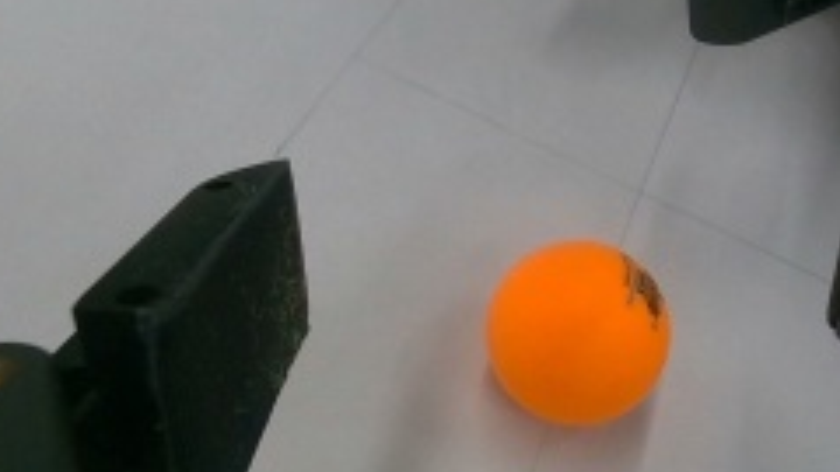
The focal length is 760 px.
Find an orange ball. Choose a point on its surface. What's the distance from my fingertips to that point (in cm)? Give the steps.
Where the fingertips would meet: pixel (554, 243), depth ≈ 10.8 cm
Orange ball: pixel (579, 319), depth ≈ 15.0 cm
Ahead = object depth − fingertip depth = 15.0 − 10.8 = 4.2 cm
Right of the fingertips ≈ 0.7 cm
Down from the fingertips ≈ 1.3 cm
Total distance = √(ahead² + right² + down²) = √(4.2² + 0.7² + 1.3²) = 4.5 cm
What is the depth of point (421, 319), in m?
0.184
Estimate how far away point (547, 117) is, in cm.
22.9
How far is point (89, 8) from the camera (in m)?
0.208
